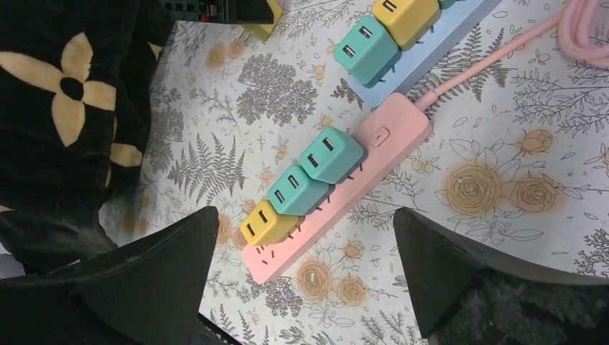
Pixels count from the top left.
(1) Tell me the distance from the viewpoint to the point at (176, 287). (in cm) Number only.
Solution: 10.2
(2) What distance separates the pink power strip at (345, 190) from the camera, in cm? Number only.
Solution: 27.8
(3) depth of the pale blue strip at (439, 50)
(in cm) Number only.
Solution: 25.7
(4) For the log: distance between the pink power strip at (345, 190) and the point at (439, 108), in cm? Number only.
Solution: 10.8
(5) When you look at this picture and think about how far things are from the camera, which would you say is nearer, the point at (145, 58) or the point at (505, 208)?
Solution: point at (505, 208)
